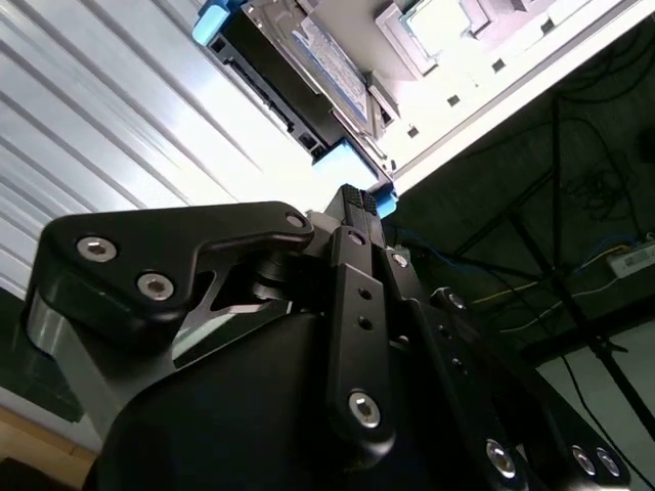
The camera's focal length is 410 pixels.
Guess how far the spot at (493,174) is from the lens. Tell me briefly. 123.0 centimetres, roughly.
Camera-to-spot at (191,58) range? Tell me briefly. 31.6 centimetres or so.
Tell me how far into the scene the spot at (514,153) sits, measured from the camera. Tell me briefly. Roughly 119.2 centimetres.
Is the spot at (390,401) farther from the camera than the spot at (546,390), or is it the other way around? Tell me briefly. Farther: the spot at (546,390)
Depth check: which is nearer the camera, the spot at (635,109) or the spot at (274,340)? Tell me briefly. That's the spot at (274,340).
How far is the spot at (514,153) away from the spot at (546,390)? Tell me briefly. That's roughly 124.1 centimetres.
